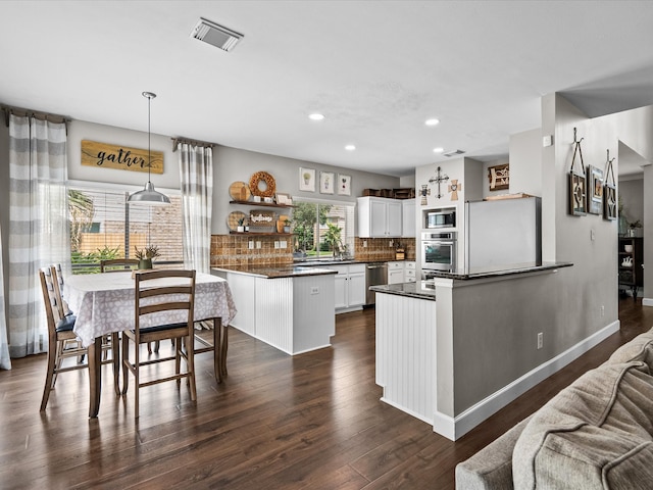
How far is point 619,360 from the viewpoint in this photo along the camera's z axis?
1.16 meters

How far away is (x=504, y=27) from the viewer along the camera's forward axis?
7.61ft

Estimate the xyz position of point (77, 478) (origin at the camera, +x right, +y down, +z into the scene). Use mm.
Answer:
(-1289, 1204, 1851)

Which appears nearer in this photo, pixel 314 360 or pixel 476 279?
pixel 476 279

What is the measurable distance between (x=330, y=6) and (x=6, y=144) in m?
3.74

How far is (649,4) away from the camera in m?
2.08

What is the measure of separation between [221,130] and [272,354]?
2.76 meters

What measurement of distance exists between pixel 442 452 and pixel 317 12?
8.86 ft

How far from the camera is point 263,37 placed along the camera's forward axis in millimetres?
2432

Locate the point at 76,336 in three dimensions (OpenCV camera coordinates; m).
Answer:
(-1.88, 0.68, 2.69)

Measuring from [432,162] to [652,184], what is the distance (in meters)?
3.91

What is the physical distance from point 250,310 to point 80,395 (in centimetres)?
205

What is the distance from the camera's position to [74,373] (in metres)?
3.30

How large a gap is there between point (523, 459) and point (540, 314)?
2.75 meters

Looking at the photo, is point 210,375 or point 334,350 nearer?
point 210,375

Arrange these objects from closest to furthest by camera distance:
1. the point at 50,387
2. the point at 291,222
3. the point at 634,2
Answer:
1. the point at 634,2
2. the point at 50,387
3. the point at 291,222

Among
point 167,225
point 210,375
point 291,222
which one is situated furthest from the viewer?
point 291,222

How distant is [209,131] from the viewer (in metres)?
4.48

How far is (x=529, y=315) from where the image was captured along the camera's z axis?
9.41ft

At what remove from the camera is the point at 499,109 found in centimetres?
380

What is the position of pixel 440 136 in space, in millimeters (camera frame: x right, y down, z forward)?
(1514, -1447, 4770)

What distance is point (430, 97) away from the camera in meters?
3.47

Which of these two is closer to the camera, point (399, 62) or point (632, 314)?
point (399, 62)
